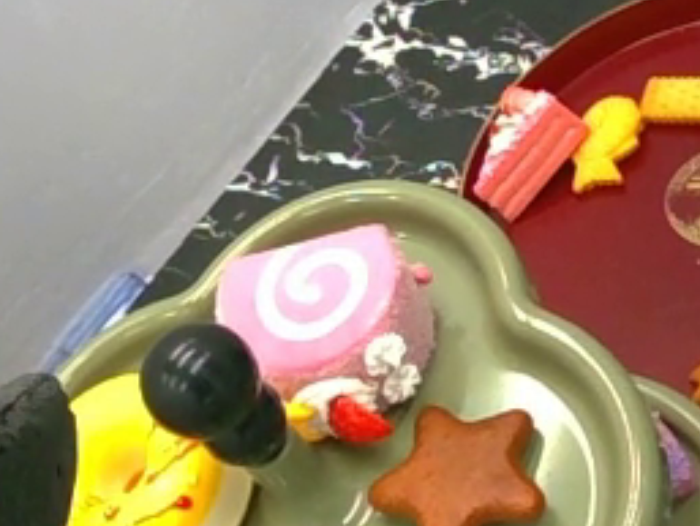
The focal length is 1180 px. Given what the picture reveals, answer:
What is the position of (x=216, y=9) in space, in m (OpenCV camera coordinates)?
(-0.086, -0.166, 0.778)

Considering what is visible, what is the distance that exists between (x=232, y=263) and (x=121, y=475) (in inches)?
2.75

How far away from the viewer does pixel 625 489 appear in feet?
0.966

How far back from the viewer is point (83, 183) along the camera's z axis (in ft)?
2.459

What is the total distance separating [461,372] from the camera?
0.344 meters

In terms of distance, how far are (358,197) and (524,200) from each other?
0.312 meters

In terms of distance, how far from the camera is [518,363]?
0.336 meters

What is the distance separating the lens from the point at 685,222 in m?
0.636

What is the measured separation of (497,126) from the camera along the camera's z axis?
682 millimetres

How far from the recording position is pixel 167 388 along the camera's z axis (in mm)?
287

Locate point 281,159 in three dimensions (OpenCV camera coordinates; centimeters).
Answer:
(-4.4, -6.9, 79.6)

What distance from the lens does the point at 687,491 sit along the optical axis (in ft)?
1.325

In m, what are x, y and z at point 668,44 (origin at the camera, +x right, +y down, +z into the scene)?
(0.197, -0.135, 0.715)

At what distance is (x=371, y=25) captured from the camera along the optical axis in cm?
84.3

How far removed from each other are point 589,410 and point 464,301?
5.8cm
